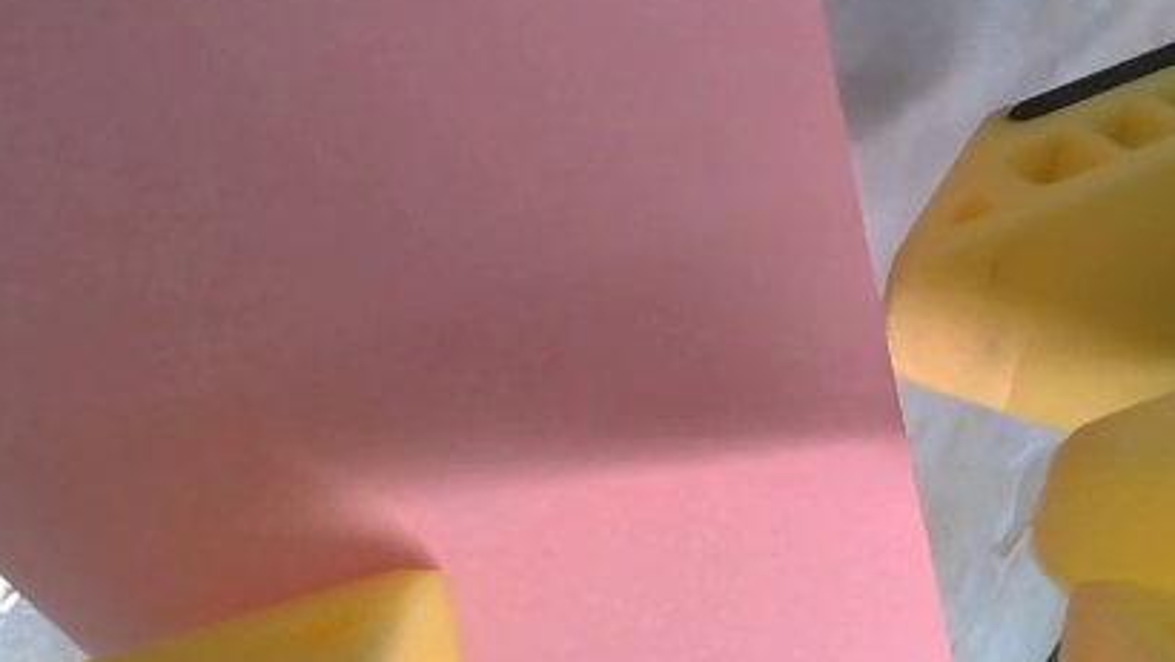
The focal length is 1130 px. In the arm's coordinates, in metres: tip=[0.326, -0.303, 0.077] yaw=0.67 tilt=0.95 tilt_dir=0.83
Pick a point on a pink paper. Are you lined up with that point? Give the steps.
Pink paper: pixel (353, 196)
Spot straight below the gripper: (667, 584)
Offset right in the picture ≈ -0.019 m
Offset up in the picture ≈ 0.038 m
Picture right, in the arm's axes = (cos(yaw), sin(yaw)) = (cos(0.67), sin(0.67)) = (0.784, 0.621)
Picture up, in the arm's axes = (-sin(yaw), cos(yaw)) = (-0.621, 0.784)
Move = offset right · picture right + offset up · picture up = -0.019 · (0.784, 0.621) + 0.038 · (-0.621, 0.784) = (-0.038, 0.018) m
Target = tip + move = (0.326, -0.303) + (-0.038, 0.018) = (0.288, -0.285) m
Distance to move = √((-0.038)² + 0.018²) = 0.042 m
Lined up (within 0.02 m)? 0.042 ≥ 0.02, so no
